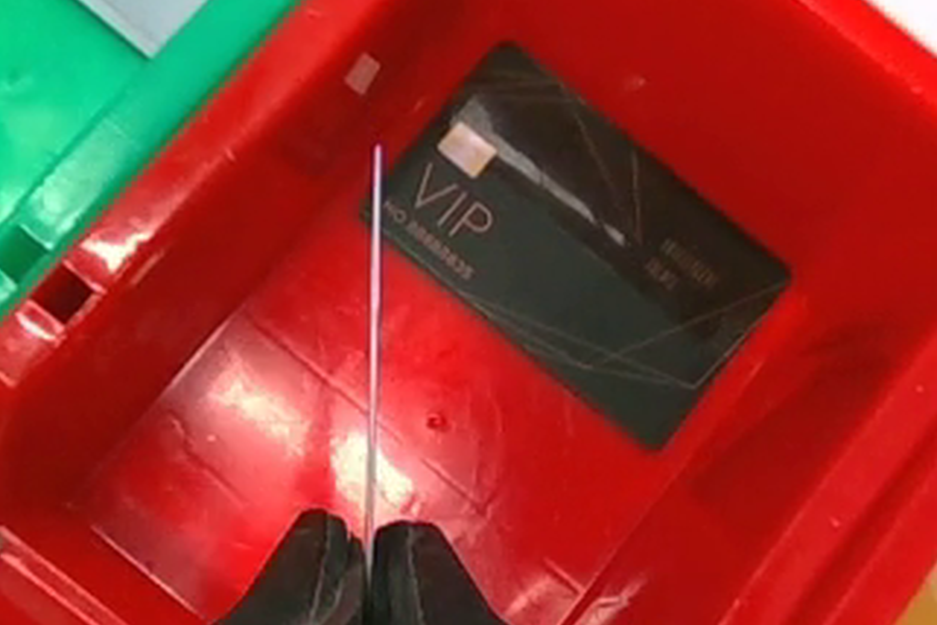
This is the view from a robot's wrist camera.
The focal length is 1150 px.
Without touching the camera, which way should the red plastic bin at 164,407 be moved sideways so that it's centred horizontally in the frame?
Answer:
Right
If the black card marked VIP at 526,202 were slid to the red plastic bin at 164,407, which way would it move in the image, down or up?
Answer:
Down
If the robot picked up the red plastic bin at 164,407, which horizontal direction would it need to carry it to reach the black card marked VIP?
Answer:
Right
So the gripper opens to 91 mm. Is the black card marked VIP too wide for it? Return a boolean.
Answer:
False
